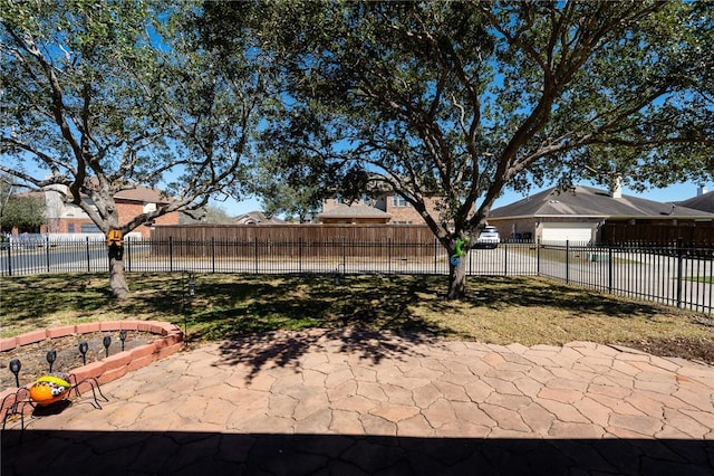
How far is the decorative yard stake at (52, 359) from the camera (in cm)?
360.9
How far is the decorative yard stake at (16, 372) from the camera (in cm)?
338.1
